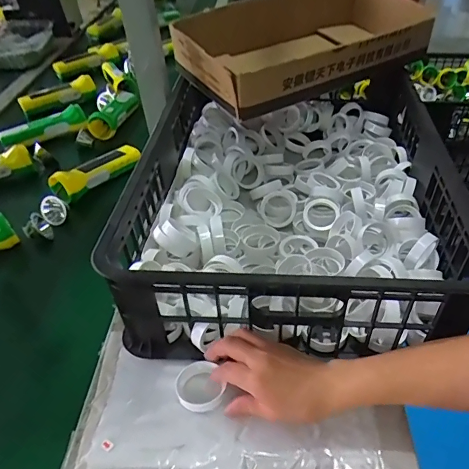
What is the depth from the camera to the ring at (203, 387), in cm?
45.4
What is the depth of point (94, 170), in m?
0.714
